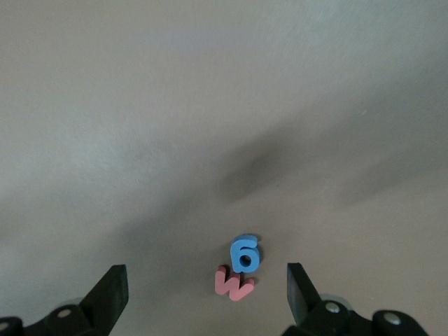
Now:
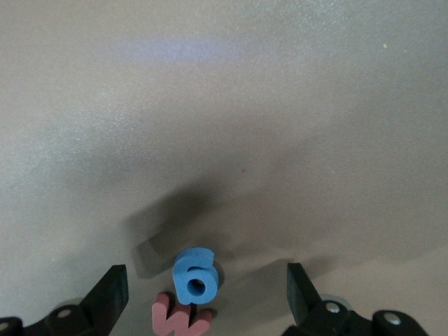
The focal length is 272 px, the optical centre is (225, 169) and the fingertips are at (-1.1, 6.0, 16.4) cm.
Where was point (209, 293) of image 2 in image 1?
[254, 265]
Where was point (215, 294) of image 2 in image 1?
[258, 266]
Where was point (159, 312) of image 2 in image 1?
[220, 277]
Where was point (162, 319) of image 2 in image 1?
[221, 282]
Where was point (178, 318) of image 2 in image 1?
[232, 282]
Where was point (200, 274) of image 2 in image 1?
[248, 251]
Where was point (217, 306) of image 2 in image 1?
[258, 276]
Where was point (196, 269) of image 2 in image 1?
[246, 248]
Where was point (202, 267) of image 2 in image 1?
[250, 247]
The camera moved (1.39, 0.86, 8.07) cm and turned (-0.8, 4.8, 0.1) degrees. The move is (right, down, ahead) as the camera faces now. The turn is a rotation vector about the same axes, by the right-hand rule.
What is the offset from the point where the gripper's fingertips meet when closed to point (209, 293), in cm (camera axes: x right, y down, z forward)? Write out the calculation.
Match in image 1: (254, 265)
Lens distortion: small
Without the rotation = (254, 265) rotated by (0.8, -4.8, -0.1) degrees = (231, 260)
Parallax in y = 260 - 293 = -33 px
Pixels from centre = 260 - 169 = 91 px
Depth = (focal length * move down - pixels from centre * move ahead) / parallax = (272 * 0.86 - 91 * 8.07) / (-33) = (233.92 - 734.37) / (-33) = -500.45 / (-33) = 15.2 cm
Right of the camera = (x - centre x) * depth / focal length = (209 - 225) * 15.2 / 272 = -0.9 cm
Down from the camera = (y - centre y) * depth / focal length = (293 - 169) * 15.2 / 272 = 6.9 cm
Offset = (right, down, depth) - fingertips = (-0.9, 6.9, 15.2) - (-1.1, 6.0, 16.4) = (0.2, 0.9, -1.2) cm
Between the fingers? yes
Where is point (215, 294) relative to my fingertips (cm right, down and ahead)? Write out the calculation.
Match in image 1: (258, 266)
Lens distortion: small
Without the rotation = (258, 266) rotated by (0.8, -4.8, -0.1) degrees = (235, 261)
Parallax in y = 261 - 294 = -33 px
Pixels from centre = 261 - 169 = 92 px
Depth = (focal length * move down - pixels from centre * move ahead) / parallax = (272 * 0.86 - 92 * 8.07) / (-33) = (233.92 - 742.44) / (-33) = -508.52 / (-33) = 15.4 cm
Right of the camera = (x - centre x) * depth / focal length = (215 - 225) * 15.4 / 272 = -0.6 cm
Down from the camera = (y - centre y) * depth / focal length = (294 - 169) * 15.4 / 272 = 7.1 cm
Offset = (right, down, depth) - fingertips = (-0.6, 7.1, 15.4) - (-1.1, 6.0, 16.4) = (0.5, 1.1, -1.0) cm
Between the fingers? maybe
